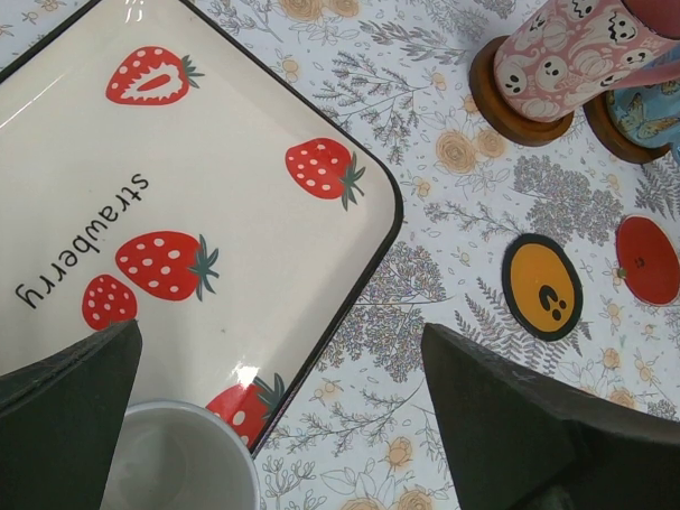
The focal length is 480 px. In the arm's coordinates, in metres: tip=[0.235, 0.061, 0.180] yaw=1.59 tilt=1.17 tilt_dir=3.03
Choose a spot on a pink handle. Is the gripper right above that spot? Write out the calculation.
Pink handle: at (673, 70)
Spot straight below the gripper: (207, 375)
Error right in the picture ~ 0.357 m
Error up in the picture ~ 0.244 m
Picture right, in the arm's axes = (cos(yaw), sin(yaw)) = (cos(1.59), sin(1.59)) = (-0.019, 1.000)
Picture up, in the arm's axes = (-sin(yaw), cos(yaw)) = (-1.000, -0.019)
Move = error right * picture right + error up * picture up = 0.357 * (-0.019, 1.000) + 0.244 * (-1.000, -0.019) = (-0.251, 0.352) m
New position = tip + move = (0.235, 0.061) + (-0.251, 0.352) = (-0.016, 0.413) m
Distance to move = sqrt((-0.251)**2 + 0.352**2) = 0.432 m
Lined up (within 0.02 m)? 0.432 >= 0.02, so no
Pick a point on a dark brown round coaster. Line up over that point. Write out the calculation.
Dark brown round coaster: at (532, 133)
Spot straight below the gripper: (207, 375)
Error right in the picture ~ 0.279 m
Error up in the picture ~ 0.217 m
Picture right, in the arm's axes = (cos(yaw), sin(yaw)) = (cos(1.59), sin(1.59)) = (-0.019, 1.000)
Picture up, in the arm's axes = (-sin(yaw), cos(yaw)) = (-1.000, -0.019)
Move = error right * picture right + error up * picture up = 0.279 * (-0.019, 1.000) + 0.217 * (-1.000, -0.019) = (-0.222, 0.275) m
New position = tip + move = (0.235, 0.061) + (-0.222, 0.275) = (0.013, 0.336) m
Distance to move = sqrt((-0.222)**2 + 0.275**2) = 0.353 m
Lined up already (within 0.02 m)? 0.353 >= 0.02, so no
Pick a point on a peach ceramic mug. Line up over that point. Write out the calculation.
Peach ceramic mug: at (575, 55)
Spot straight below the gripper: (207, 375)
Error right in the picture ~ 0.254 m
Error up in the picture ~ 0.234 m
Picture right, in the arm's axes = (cos(yaw), sin(yaw)) = (cos(1.59), sin(1.59)) = (-0.019, 1.000)
Picture up, in the arm's axes = (-sin(yaw), cos(yaw)) = (-1.000, -0.019)
Move = error right * picture right + error up * picture up = 0.254 * (-0.019, 1.000) + 0.234 * (-1.000, -0.019) = (-0.239, 0.250) m
New position = tip + move = (0.235, 0.061) + (-0.239, 0.250) = (-0.004, 0.311) m
Distance to move = sqrt((-0.239)**2 + 0.250**2) = 0.346 m
Lined up already (within 0.02 m)? 0.346 >= 0.02, so no
